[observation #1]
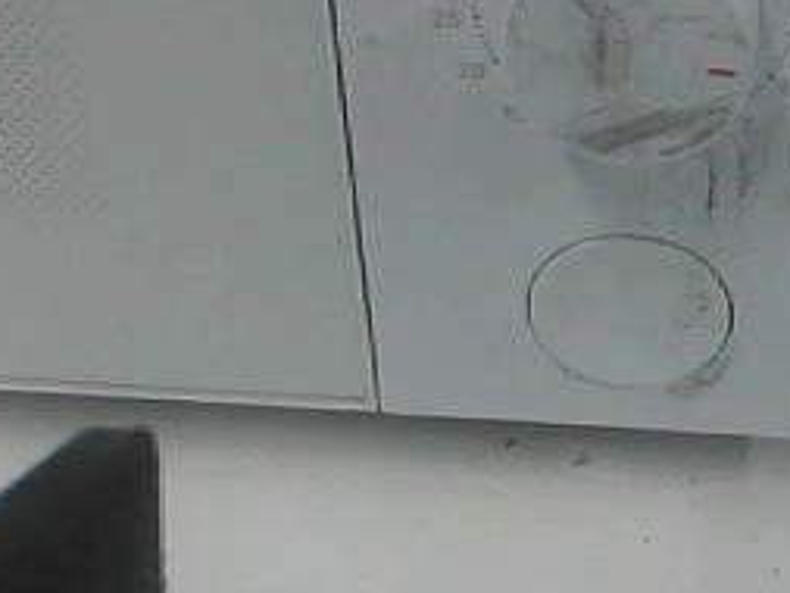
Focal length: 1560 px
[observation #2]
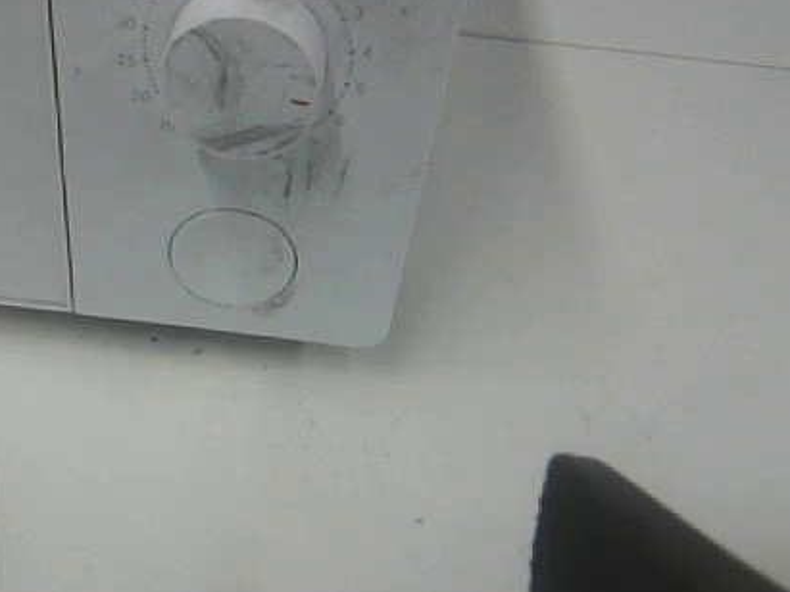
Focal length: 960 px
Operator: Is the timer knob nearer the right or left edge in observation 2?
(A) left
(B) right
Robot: A
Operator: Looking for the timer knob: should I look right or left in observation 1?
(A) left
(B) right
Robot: B
